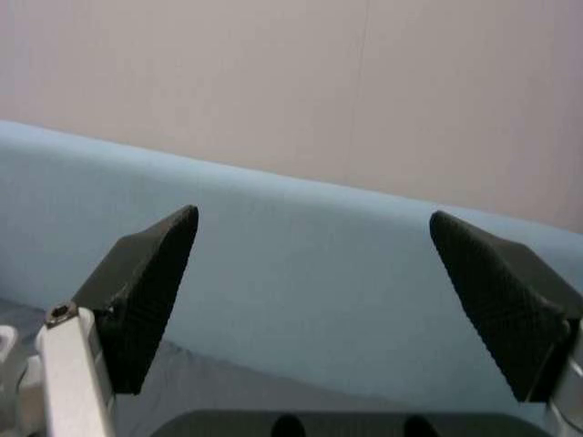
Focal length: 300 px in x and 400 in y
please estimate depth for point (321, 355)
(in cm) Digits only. 41.7
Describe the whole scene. An open gripper with two dark, textured fingers faces a long, smooth light blue surface that looks like a backrest or padding. Behind it is a plain pinkish-beige wall, and a grey surface shows at the lower left. Nothing is held between the fingers.
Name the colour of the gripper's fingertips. Black
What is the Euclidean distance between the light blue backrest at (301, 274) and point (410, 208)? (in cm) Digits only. 16.0
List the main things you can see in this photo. Two black gripper fingers, a padded-looking light blue surface, a plain pale wall and a grey surface are in view.
